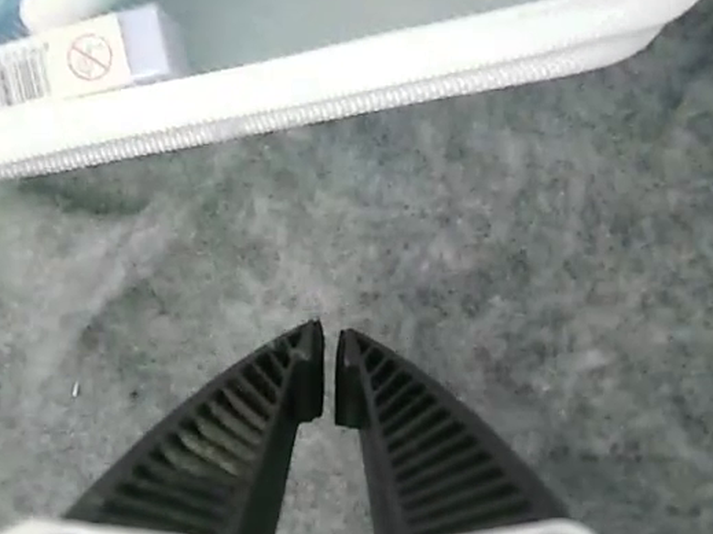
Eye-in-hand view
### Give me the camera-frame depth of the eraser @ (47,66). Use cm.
16.4 centimetres

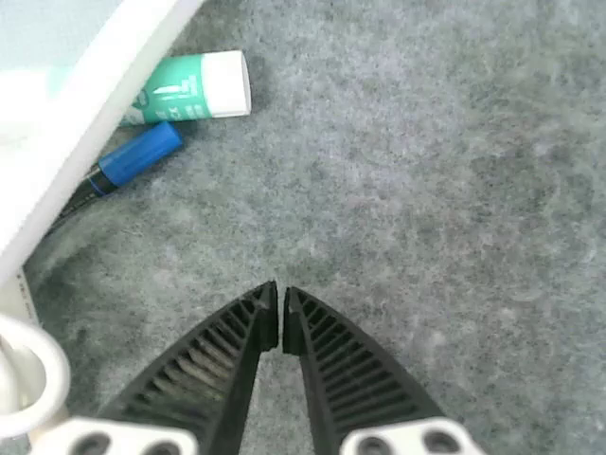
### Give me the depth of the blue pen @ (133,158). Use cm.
15.4 centimetres

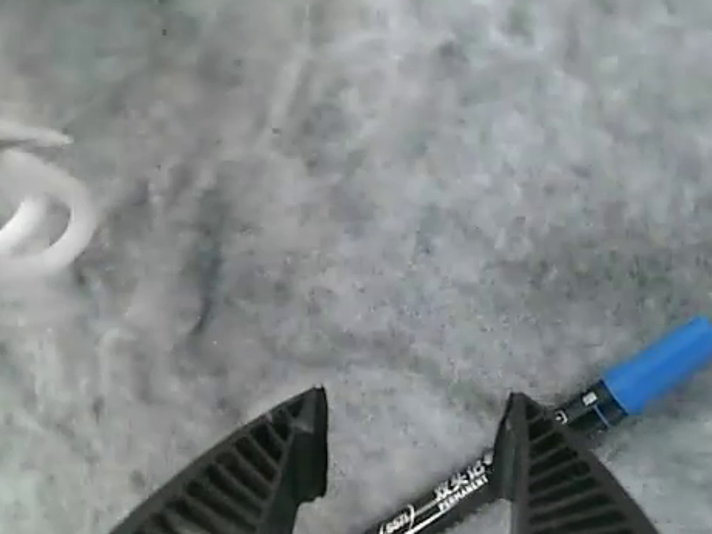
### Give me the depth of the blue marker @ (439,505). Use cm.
17.4 centimetres

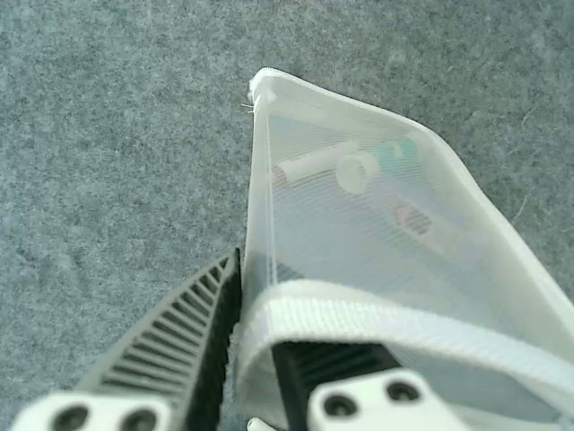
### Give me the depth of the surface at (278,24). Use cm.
28.0 centimetres

